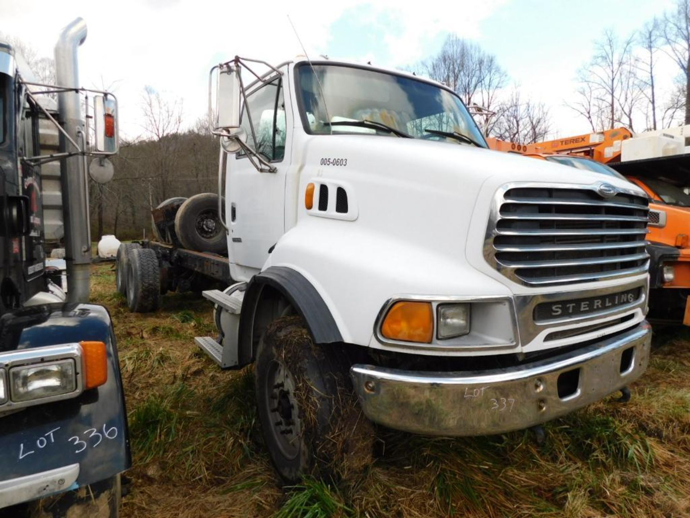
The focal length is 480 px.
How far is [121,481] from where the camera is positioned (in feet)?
7.66

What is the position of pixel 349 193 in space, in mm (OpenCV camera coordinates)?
(26, -348, 2561)

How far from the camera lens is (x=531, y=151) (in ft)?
31.6

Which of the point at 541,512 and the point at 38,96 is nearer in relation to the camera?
the point at 541,512

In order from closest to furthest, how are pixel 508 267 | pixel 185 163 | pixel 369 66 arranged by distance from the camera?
1. pixel 508 267
2. pixel 369 66
3. pixel 185 163

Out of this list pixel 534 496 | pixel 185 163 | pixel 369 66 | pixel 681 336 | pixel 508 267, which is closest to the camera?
pixel 508 267

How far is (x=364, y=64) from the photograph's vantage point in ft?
11.6

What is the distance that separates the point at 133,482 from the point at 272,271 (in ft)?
4.60

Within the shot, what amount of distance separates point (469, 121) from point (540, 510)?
2784mm

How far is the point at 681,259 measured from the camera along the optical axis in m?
4.52

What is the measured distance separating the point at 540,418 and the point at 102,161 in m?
3.16

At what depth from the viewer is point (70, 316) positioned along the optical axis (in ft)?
7.20

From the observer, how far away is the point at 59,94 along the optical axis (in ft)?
10.9

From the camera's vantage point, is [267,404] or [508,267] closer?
[508,267]

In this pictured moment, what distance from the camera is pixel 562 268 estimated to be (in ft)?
7.36

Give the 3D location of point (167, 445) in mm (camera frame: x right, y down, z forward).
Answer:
(-1112, 1164, 3002)

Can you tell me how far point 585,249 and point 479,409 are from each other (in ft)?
3.11

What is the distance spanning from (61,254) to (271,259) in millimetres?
2569

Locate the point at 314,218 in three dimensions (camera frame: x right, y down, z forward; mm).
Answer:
(-182, -237, 2836)

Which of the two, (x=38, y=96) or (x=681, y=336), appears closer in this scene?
(x=38, y=96)

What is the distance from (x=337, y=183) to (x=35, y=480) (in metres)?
1.86

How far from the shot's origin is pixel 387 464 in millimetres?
2613

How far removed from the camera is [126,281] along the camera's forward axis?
718 cm
